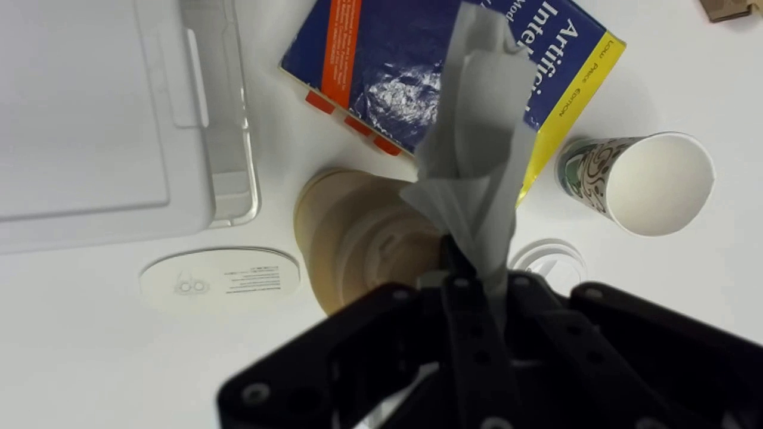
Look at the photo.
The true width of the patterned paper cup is 3.0in.
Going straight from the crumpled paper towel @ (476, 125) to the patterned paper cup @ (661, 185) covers 11.2in.
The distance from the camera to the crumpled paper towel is 5.7in.
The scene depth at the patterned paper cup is 14.0in.
